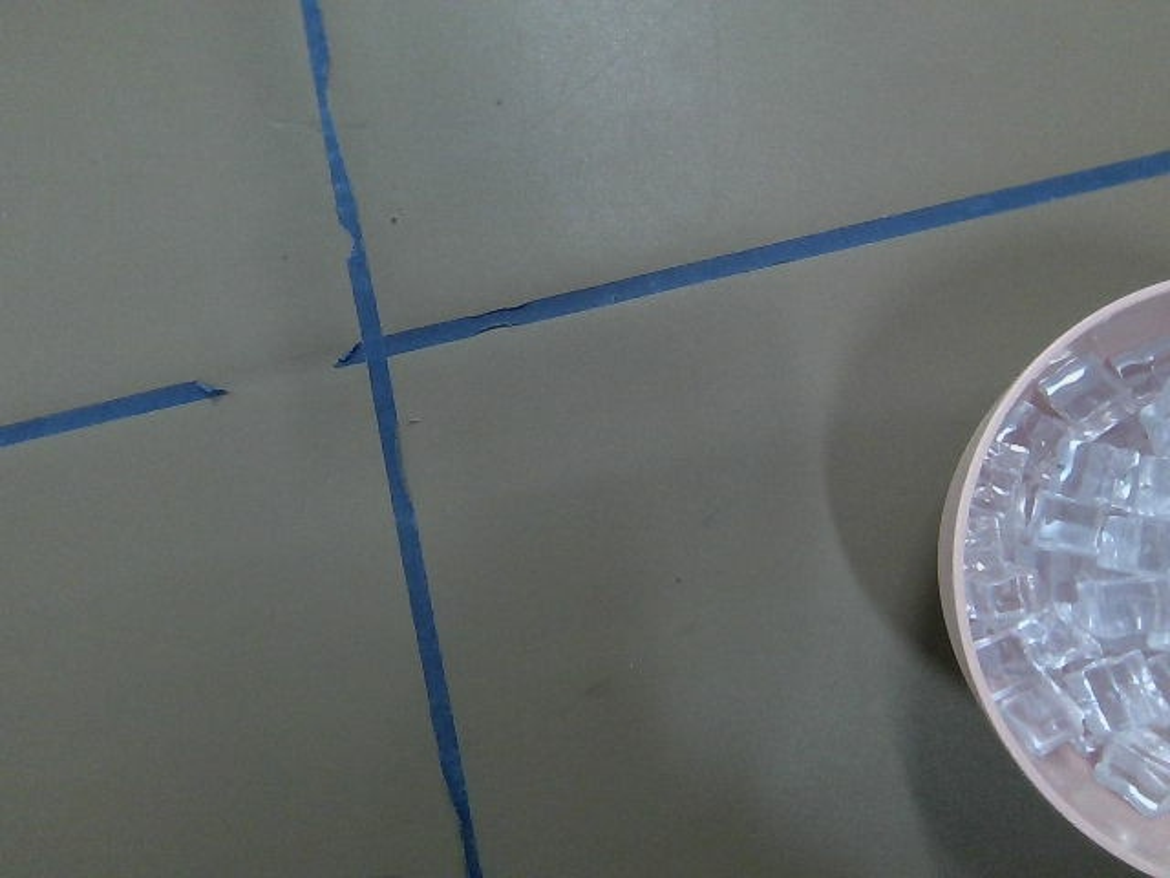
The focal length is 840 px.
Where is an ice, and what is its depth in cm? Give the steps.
Pixel: (1079, 388)
Opposite edges: (1064, 416), (1111, 369)
Size in the image = sqrt((1111 - 1064)^2 + (416 - 369)^2) = 66 px
Actual size: about 2.6 cm
Depth = focal length * actual size / size in the image = 840 * 2.6 / 66 = 33.1 cm
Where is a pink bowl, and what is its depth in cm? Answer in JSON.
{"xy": [1136, 319], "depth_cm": 29.3}
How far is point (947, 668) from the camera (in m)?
0.361
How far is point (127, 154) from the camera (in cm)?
41.0
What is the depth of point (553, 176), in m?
0.393
